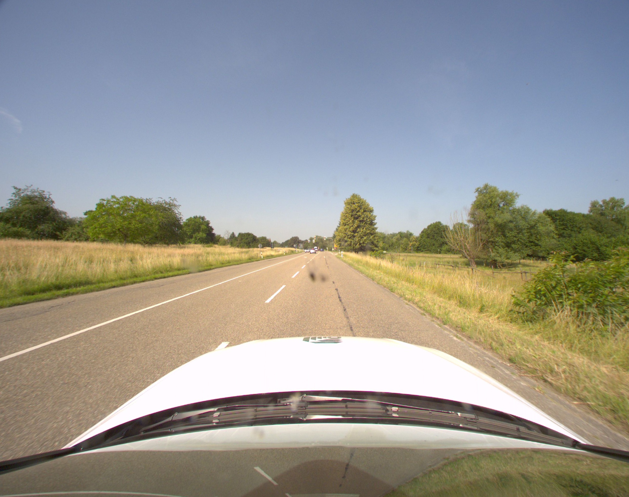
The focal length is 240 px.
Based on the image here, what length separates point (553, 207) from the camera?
68.6 m

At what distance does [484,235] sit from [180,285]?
54384 mm

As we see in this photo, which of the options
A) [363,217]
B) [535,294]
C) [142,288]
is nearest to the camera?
[535,294]

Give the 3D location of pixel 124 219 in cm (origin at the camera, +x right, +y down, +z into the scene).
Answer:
(-2559, -356, 3091)

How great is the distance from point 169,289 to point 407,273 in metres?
11.3

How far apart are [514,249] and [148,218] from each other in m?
64.3

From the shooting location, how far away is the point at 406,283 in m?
11.1

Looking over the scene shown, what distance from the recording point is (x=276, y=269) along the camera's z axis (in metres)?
17.4

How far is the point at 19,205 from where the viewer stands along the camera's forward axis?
4495 cm

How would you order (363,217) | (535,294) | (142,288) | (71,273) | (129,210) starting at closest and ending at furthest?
(535,294) → (142,288) → (71,273) → (129,210) → (363,217)

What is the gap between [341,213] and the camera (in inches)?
2130

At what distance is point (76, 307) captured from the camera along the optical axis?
20.2 ft

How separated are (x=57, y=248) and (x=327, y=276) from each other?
26909mm

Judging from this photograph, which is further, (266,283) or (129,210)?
(129,210)

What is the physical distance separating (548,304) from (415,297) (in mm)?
2882

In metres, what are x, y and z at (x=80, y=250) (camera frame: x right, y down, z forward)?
(-21.93, 0.28, 21.67)

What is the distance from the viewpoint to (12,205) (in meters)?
47.7

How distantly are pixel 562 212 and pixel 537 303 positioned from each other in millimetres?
89048

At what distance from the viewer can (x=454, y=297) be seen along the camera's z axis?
8.00 meters

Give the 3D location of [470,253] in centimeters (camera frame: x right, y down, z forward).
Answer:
(3074, 124, 4784)

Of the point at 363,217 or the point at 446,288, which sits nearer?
the point at 446,288

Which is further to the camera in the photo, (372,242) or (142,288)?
(372,242)

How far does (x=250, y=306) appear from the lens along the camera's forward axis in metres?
6.24
